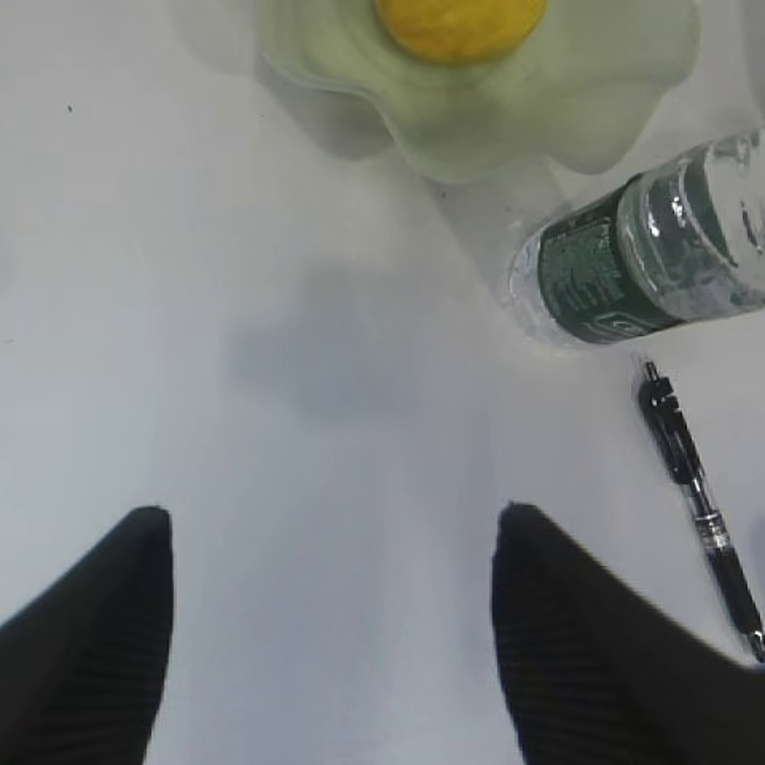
To look directly at the bottle seen at <719, 235>, should a person sharing the camera's viewpoint turn right or left?
A. left
B. right
-> B
After the wrist spins the camera 180 degrees about its viewing axis, where does the bottle seen at <719, 235> appear, left or right?
A. right
B. left
-> B
